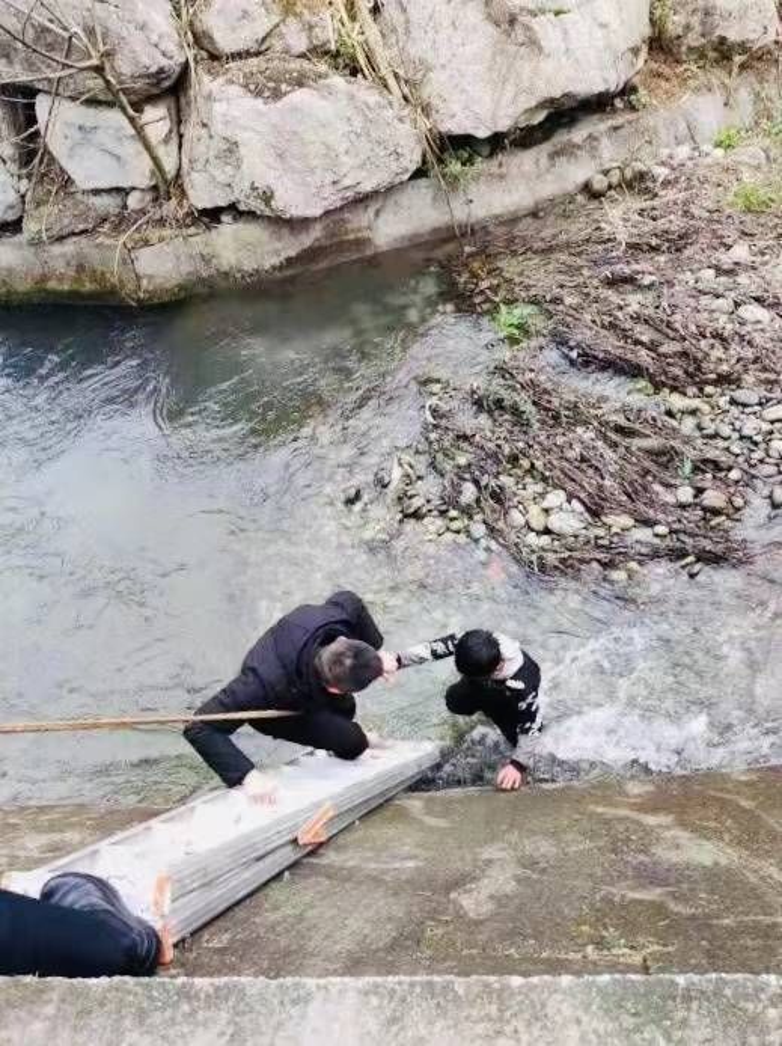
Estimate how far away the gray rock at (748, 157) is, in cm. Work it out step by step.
Endpoints: (730, 158), (767, 155)
Actual size ≈ 34.1 cm
Size in pixels = sqrt((767 - 730)^2 + (158 - 155)^2) = 37 px
Focal length ≈ 890 px
Depth = focal length * actual size / size in pixels = 890 * 34.1 / 37 = 820.2 cm
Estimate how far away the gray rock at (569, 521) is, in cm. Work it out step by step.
Endpoints: (546, 523), (586, 523)
Actual size ≈ 25.5 cm
Size in pixels = 586 - 546 = 40 px
Depth = focal length * actual size / size in pixels = 890 * 25.5 / 40 = 567.4 cm
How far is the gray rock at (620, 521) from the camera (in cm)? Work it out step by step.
Endpoints: (601, 521), (634, 521)
Actual size ≈ 21.4 cm
Size in pixels = 634 - 601 = 33 px
Depth = focal length * actual size / size in pixels = 890 * 21.4 / 33 = 577.2 cm
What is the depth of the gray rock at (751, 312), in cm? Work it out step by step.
Endpoints: (736, 314), (770, 313)
Actual size ≈ 25.4 cm
Size in pixels = sqrt((770 - 736)^2 + (314 - 313)^2) = 34 px
Depth = focal length * actual size / size in pixels = 890 * 25.4 / 34 = 664.9 cm
